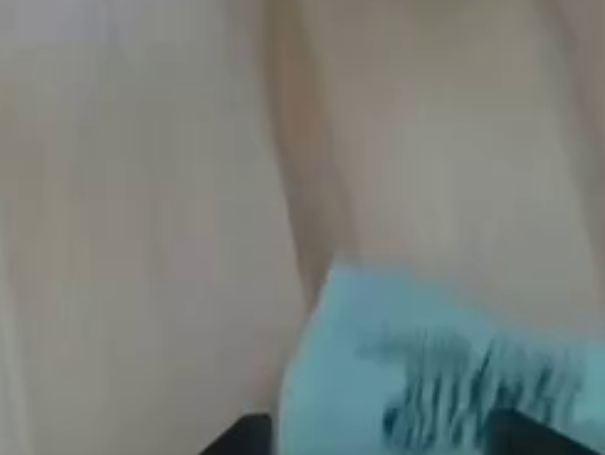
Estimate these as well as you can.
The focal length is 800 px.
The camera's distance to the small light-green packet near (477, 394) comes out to 11.1 centimeters.
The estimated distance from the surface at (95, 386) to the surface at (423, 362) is 4.8 centimeters.
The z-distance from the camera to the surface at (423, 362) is 11.3 centimeters.
